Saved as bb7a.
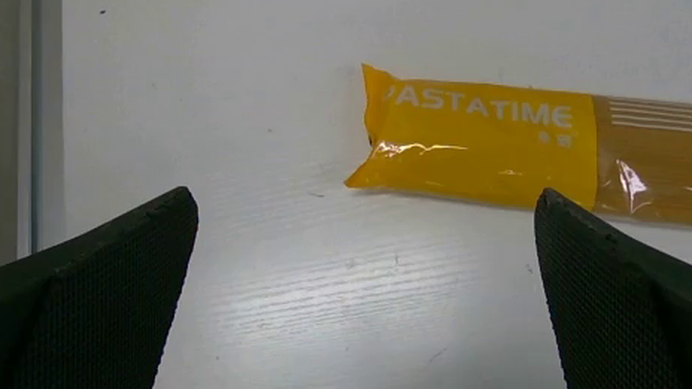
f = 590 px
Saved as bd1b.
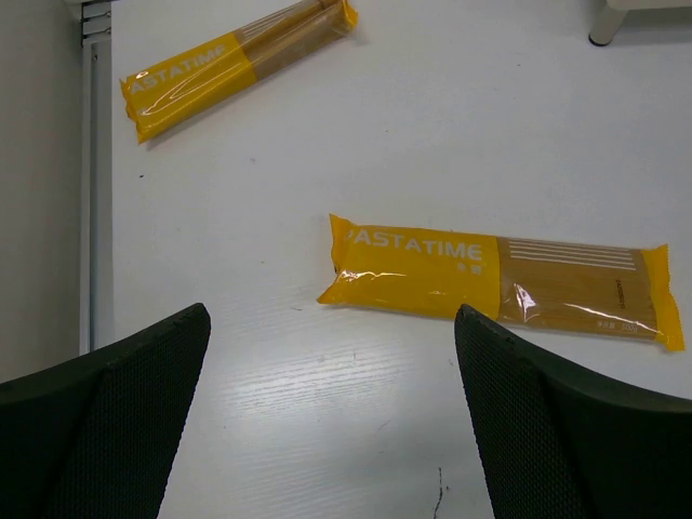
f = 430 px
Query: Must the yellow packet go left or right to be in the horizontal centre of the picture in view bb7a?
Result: Left.
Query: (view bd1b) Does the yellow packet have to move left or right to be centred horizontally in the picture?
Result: Left.
